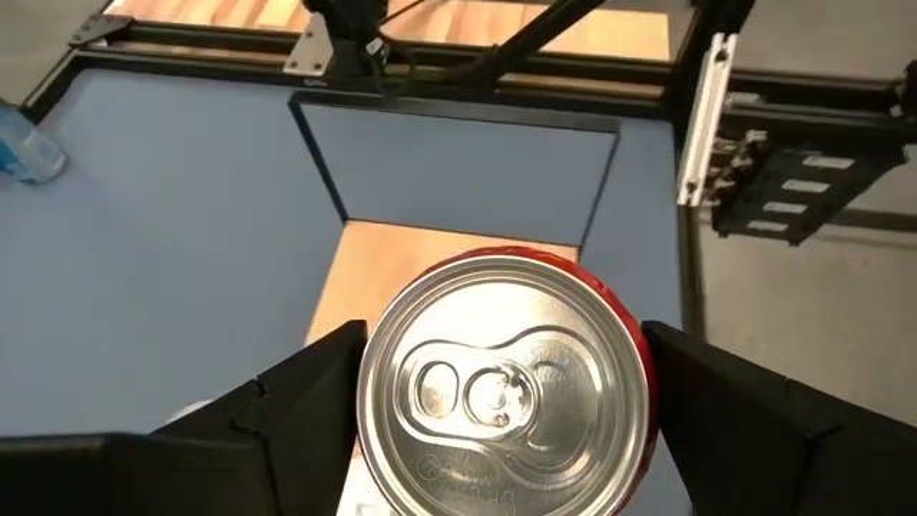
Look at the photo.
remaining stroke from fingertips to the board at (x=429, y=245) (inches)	12
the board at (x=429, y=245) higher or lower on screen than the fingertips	higher
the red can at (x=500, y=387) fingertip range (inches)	1
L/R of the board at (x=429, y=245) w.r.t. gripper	left
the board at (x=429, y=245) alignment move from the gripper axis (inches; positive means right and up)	[-2, -3]
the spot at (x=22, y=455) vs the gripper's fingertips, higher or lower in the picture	lower
